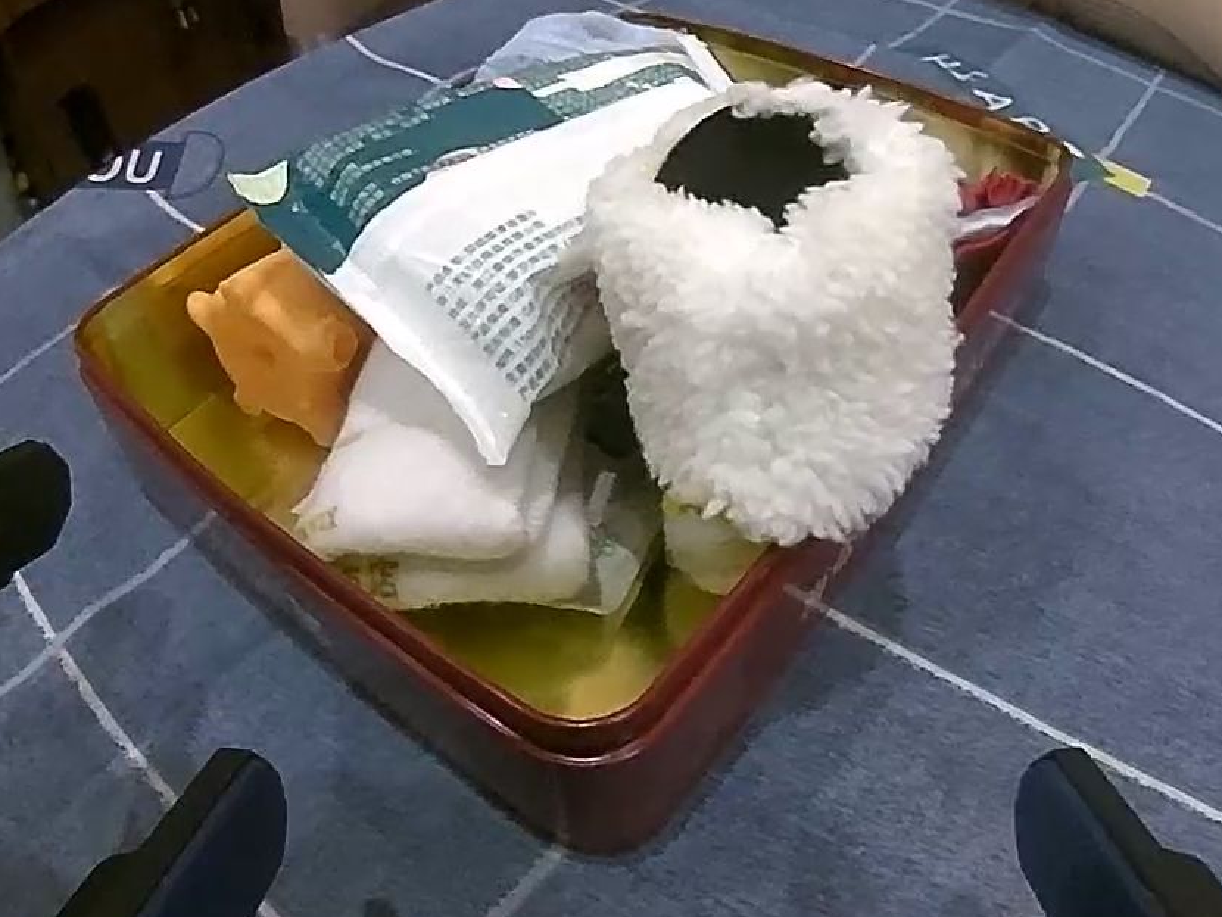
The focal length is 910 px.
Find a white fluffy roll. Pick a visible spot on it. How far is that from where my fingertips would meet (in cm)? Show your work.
Where the fingertips would meet: at (656, 748), depth: about 12.9 cm
White fluffy roll: at (789, 353), depth: about 12.7 cm
Ahead = object depth - fingertip depth = 12.7 - 12.9 = -0.2 cm
Right of the fingertips: about 1.9 cm
Down from the fingertips: about -5.7 cm
Distance = sqrt(ahead^2 + right^2 + down^2) = sqrt((-0.2)^2 + 1.9^2 + (-5.7)^2) = 6.0 cm
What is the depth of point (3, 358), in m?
0.258
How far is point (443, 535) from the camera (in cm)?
16.1
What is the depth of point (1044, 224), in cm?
22.7
